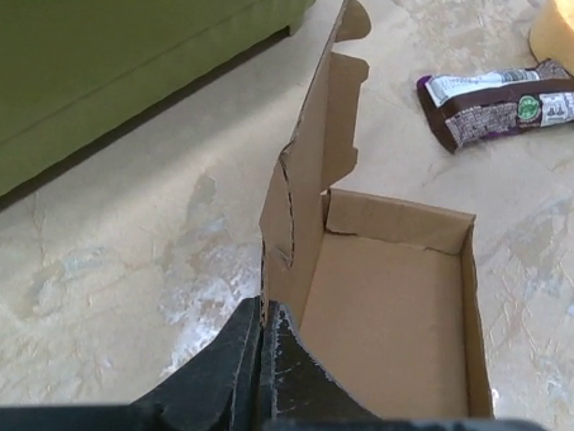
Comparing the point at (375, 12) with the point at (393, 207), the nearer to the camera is the point at (393, 207).
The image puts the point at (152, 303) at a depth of 25 cm.
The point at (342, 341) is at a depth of 24 cm.
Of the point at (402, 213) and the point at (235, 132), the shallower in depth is the point at (402, 213).
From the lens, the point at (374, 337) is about 25 cm away.
